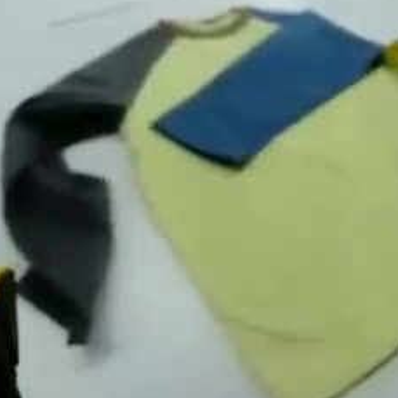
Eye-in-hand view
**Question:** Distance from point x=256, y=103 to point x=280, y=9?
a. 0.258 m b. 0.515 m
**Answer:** a

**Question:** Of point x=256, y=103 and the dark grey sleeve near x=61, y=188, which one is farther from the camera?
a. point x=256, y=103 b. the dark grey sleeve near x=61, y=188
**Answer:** a

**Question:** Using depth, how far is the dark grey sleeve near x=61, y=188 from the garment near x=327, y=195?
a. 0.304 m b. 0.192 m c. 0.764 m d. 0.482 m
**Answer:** b

